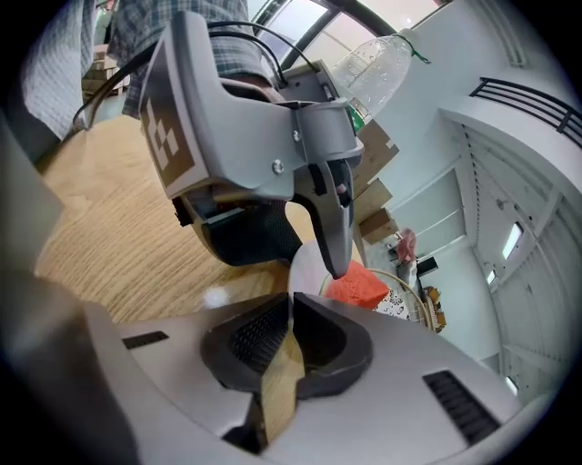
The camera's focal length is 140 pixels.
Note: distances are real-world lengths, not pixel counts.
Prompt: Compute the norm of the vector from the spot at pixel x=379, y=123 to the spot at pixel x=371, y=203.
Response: Approx. 1.46 m.

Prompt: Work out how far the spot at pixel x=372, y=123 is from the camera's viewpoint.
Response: Approx. 1.42 m.

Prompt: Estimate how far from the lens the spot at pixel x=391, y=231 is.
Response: Approx. 2.38 m.

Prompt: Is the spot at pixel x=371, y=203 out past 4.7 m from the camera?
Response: No.

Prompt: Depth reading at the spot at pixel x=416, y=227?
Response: Approx. 2.97 m.

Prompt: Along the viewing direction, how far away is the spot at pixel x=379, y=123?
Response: Approx. 1.49 m.

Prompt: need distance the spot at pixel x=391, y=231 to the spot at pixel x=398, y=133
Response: Approx. 1.76 m.

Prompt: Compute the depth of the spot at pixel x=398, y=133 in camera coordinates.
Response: Approx. 1.52 m.

